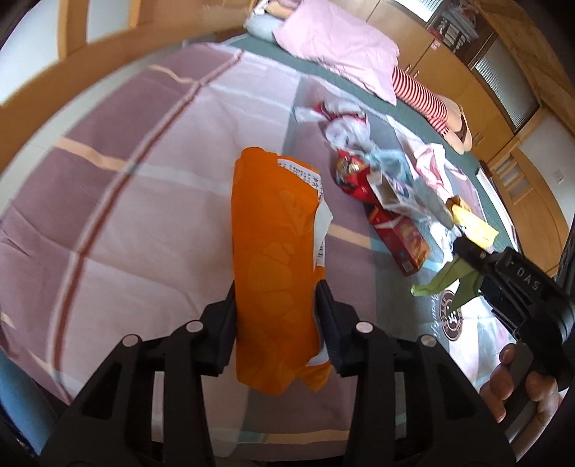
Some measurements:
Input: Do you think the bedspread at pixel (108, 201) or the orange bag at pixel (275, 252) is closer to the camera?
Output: The orange bag.
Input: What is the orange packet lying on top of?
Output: The orange packet is lying on a striped bedspread.
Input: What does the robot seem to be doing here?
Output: Picking up items from a bed.
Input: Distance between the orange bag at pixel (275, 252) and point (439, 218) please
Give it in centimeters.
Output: 21.9cm.
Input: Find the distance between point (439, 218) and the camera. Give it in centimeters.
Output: 20.8cm.
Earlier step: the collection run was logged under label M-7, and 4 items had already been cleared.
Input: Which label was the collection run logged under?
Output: M-7
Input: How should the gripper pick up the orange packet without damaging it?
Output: Grip it gently, without crushing it.
